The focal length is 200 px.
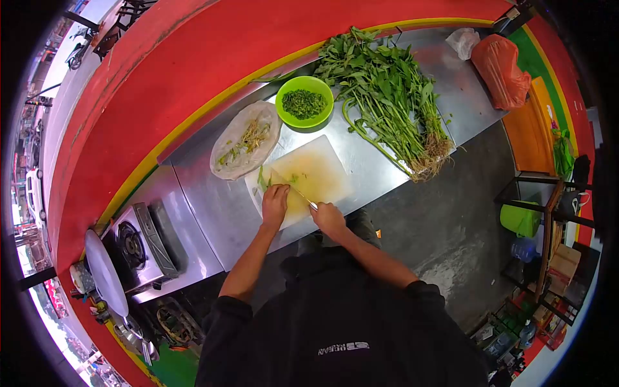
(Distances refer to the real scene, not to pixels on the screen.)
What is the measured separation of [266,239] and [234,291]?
0.17 metres

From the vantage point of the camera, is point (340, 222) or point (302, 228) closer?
point (340, 222)

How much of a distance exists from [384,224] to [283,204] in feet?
3.58

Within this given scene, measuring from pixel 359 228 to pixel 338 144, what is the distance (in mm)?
451

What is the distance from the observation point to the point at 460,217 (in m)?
1.37

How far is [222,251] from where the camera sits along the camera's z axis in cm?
64.3

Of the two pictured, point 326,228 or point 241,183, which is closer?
point 326,228

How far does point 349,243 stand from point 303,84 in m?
0.50

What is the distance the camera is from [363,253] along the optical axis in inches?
17.17

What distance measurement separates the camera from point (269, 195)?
0.56 m

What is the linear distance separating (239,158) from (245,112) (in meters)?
0.15

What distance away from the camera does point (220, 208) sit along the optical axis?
0.65 meters

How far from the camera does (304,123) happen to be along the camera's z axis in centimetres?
59.4

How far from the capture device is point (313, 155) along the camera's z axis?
0.61 m

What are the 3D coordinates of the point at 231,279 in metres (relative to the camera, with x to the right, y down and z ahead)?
(-0.173, 0.195, 0.398)

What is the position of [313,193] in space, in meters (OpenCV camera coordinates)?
(0.020, -0.003, 0.613)

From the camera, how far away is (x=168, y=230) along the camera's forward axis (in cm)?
67.4

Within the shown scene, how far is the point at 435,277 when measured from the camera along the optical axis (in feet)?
4.72

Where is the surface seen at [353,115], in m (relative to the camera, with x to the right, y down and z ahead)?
(0.149, -0.254, 0.592)

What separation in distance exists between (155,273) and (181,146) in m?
0.52
